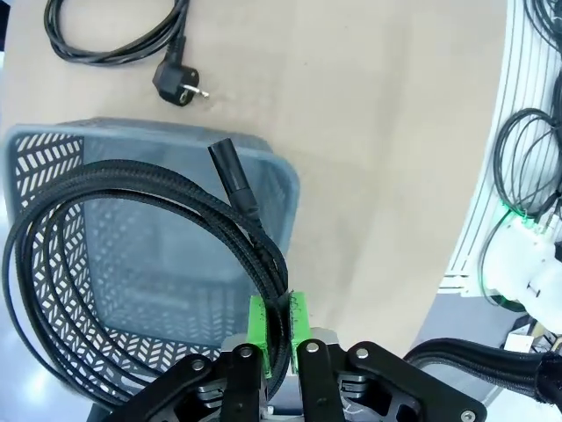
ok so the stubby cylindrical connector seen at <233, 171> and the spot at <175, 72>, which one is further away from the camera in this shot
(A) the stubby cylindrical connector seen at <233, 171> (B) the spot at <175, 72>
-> B
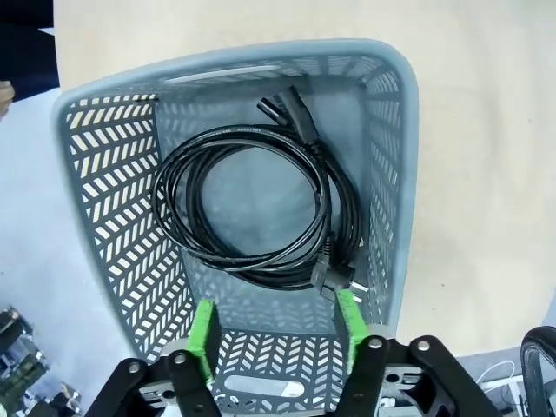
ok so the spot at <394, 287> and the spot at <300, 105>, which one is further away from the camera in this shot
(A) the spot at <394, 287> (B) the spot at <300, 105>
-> B
